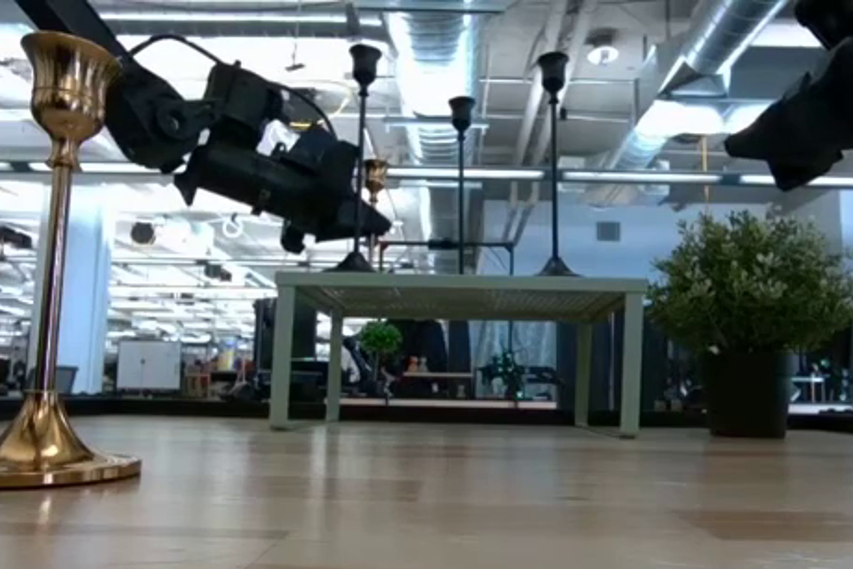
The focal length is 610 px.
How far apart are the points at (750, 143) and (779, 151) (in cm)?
1.7
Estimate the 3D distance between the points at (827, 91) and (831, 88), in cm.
0.2
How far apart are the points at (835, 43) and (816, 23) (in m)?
0.018
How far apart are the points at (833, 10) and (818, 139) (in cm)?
9.1
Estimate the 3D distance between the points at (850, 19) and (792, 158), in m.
0.090
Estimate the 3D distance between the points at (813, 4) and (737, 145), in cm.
11.1
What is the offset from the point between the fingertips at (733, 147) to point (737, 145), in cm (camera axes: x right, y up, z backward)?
0.0, 0.0, 0.4
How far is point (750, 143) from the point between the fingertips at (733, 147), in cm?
0.9
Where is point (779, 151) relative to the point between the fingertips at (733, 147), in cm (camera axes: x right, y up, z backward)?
2.3, -0.5, 1.0
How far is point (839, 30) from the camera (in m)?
0.377
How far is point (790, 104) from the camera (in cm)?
35.2
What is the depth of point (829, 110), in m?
0.352
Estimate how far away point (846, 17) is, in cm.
36.7
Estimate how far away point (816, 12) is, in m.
0.380
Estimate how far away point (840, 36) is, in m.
0.378
